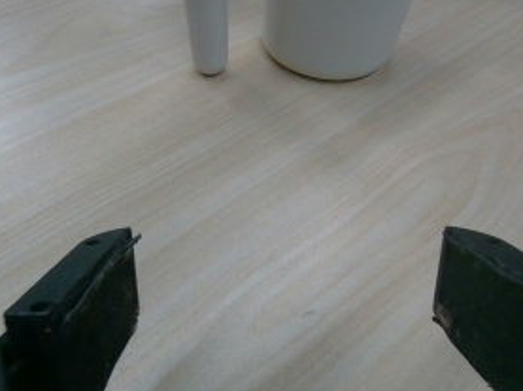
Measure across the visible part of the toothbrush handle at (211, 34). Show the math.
Real size ~ 1.8 cm
Edge pixels: (189, 34), (227, 34)
Size in the image = 227 - 189 = 38 px
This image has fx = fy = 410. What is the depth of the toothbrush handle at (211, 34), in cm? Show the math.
Depth = focal length * real size / size in the image = 410 * 1.8 / 38 = 19.4 cm
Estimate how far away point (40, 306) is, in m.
0.065
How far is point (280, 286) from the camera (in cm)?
14.0
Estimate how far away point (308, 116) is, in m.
0.191
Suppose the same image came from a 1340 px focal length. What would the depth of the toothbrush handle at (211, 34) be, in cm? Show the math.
Depth = focal length * real size / size in the image = 1340 * 1.8 / 38 = 63.5 cm
